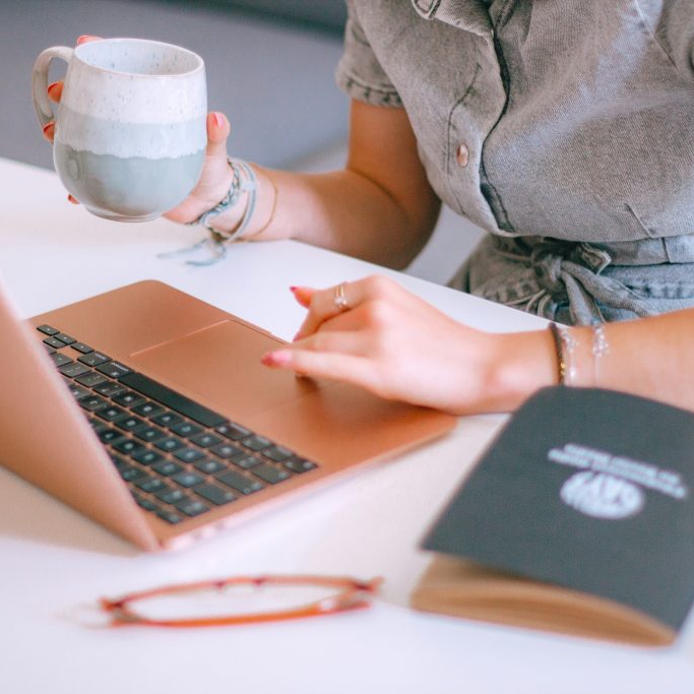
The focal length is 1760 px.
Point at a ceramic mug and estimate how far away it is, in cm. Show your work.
Location: (127, 124)
Endpoints: (104, 41), (151, 217)
Size in the image = √((151 - 104)² + (217 - 41)²) = 182 px
Real size ≈ 10.9 cm
Distance from the camera = focal length × real size / size in the image = 1760 × 10.9 / 182 = 105.4 cm
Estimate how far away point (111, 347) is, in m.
1.070
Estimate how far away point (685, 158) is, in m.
1.190
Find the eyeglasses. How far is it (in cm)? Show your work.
Location: (234, 611)
Endpoints: (103, 611), (378, 590)
Size in the image = √((378 - 103)² + (611 - 590)²) = 276 px
Real size ≈ 13.6 cm
Distance from the camera = focal length × real size / size in the image = 1760 × 13.6 / 276 = 86.7 cm
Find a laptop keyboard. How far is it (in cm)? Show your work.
Location: (169, 437)
Endpoints: (38, 329), (258, 491)
Size in the image = √((258 - 38)² + (491 - 329)²) = 273 px
Real size ≈ 14.9 cm
Distance from the camera = focal length × real size / size in the image = 1760 × 14.9 / 273 = 96.1 cm
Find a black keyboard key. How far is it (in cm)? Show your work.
Location: (172, 399)
Endpoints: (122, 376), (222, 424)
Size in the image = √((222 - 122)² + (424 - 376)²) = 111 px
Real size ≈ 6.3 cm
Distance from the camera = focal length × real size / size in the image = 1760 × 6.3 / 111 = 99.9 cm
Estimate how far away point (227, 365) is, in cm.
105.0
